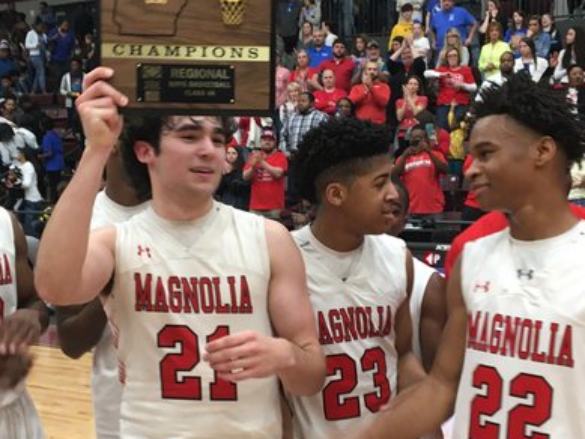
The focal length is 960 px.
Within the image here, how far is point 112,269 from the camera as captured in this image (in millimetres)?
2428

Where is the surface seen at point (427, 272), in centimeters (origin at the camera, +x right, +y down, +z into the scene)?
(42, 17, 298)

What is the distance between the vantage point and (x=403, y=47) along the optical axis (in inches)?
500

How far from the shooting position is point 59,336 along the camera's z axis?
299cm

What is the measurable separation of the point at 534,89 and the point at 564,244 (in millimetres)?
394

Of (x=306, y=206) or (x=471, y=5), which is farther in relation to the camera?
(x=471, y=5)

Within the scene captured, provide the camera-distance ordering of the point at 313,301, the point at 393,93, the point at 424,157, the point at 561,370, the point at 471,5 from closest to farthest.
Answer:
the point at 561,370, the point at 313,301, the point at 424,157, the point at 393,93, the point at 471,5

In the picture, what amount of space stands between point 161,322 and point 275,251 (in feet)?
1.13

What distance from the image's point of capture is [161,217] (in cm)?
251

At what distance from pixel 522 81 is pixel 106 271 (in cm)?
114

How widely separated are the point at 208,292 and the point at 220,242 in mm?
135

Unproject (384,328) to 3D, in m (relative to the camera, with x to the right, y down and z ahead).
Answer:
(0.26, 0.31, 2.77)

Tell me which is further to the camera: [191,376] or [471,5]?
[471,5]

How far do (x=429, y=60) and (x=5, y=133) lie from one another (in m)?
6.42

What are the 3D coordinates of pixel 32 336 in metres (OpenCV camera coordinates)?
(-0.72, 0.32, 2.64)

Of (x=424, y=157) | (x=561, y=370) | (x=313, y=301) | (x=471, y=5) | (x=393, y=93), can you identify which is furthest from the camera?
(x=471, y=5)

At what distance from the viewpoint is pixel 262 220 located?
2.56 m

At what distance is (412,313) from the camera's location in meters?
2.91

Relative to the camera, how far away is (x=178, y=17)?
2.25 meters

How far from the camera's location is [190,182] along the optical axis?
7.97 feet

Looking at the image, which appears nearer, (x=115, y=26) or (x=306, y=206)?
(x=115, y=26)

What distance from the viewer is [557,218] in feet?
7.72

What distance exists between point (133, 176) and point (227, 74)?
3.41ft
